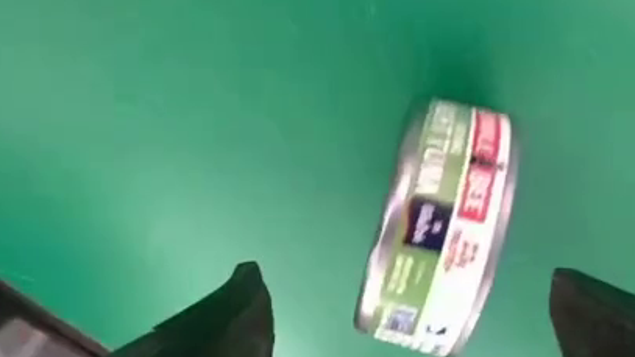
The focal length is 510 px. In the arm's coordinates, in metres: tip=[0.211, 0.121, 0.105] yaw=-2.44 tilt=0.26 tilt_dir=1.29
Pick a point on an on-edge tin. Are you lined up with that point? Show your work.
On-edge tin: at (445, 222)
Spot straight below the gripper: (433, 209)
Gap right in the picture ≈ 0.003 m
Gap up in the picture ≈ -0.003 m
Picture right, in the arm's axes = (cos(yaw), sin(yaw)) = (cos(-2.44), sin(-2.44)) = (-0.764, -0.645)
Picture up, in the arm's axes = (-sin(yaw), cos(yaw)) = (0.645, -0.764)
Move = gap right × picture right + gap up × picture up = 0.003 × (-0.764, -0.645) + (-0.003) × (0.645, -0.764) = (-0.004, 0.000) m
Goal = tip + move = (0.211, 0.121) + (-0.004, 0.000) = (0.207, 0.121) m
Distance to move = √((-0.004)² + 0.000²) = 0.004 m
Lined up (within 0.02 m)? 0.004 < 0.02, so yes
